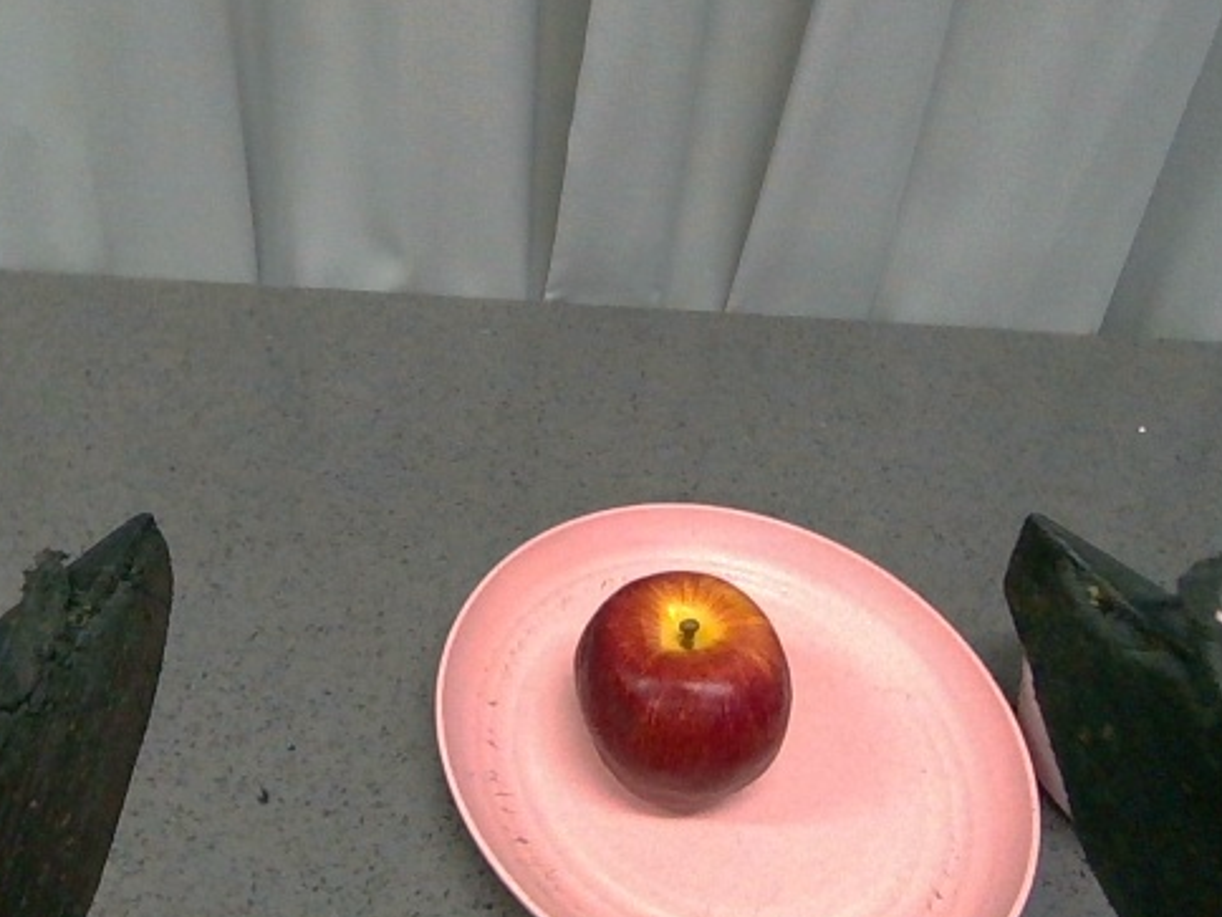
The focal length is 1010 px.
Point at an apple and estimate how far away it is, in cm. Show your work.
Pixel: (680, 665)
Edge pixels: (631, 581), (735, 789)
Span in pixels = √((735 - 631)² + (789 - 581)²) = 233 px
Real span ≈ 8.0 cm
Distance = focal length × real span / span in pixels = 1010 × 8.0 / 233 = 34.7 cm
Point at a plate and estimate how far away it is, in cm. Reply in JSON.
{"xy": [882, 839], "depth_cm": 37.1}
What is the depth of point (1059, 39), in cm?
60.0
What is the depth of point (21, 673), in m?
0.074
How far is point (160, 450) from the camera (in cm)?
55.2
